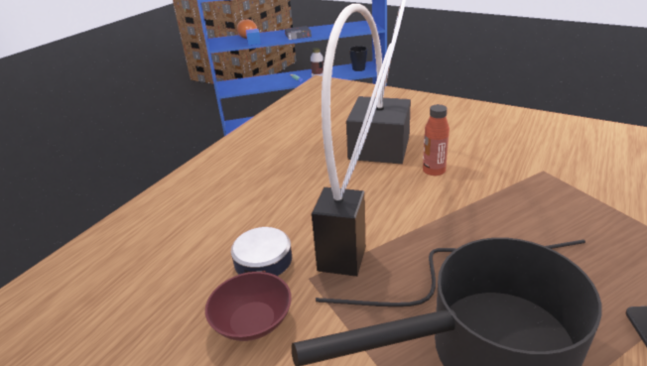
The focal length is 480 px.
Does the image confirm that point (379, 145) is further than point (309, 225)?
Yes

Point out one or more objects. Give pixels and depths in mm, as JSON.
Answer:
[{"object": "bottle", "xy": [436, 141], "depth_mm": 840}, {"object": "can", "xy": [262, 251], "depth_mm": 686}, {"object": "pot", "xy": [504, 311], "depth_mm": 602}]

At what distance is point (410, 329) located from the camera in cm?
47.2

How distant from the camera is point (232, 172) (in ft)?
3.07

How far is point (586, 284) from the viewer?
1.701 feet

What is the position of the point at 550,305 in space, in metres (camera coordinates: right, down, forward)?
(0.284, 0.153, 0.589)

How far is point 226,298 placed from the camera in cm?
64.0

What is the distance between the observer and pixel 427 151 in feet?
2.83

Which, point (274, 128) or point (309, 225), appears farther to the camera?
point (274, 128)

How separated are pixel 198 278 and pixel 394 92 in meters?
0.72

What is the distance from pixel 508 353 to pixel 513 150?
57.2 cm

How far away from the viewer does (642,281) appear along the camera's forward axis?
631 millimetres

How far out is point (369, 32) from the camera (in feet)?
6.25

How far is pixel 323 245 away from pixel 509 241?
9.57 inches

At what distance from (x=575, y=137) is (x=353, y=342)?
0.75 m

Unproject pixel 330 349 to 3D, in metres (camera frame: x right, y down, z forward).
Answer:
(0.007, 0.153, 0.443)

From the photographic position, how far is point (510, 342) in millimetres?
563

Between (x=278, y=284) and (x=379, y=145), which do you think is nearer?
(x=278, y=284)
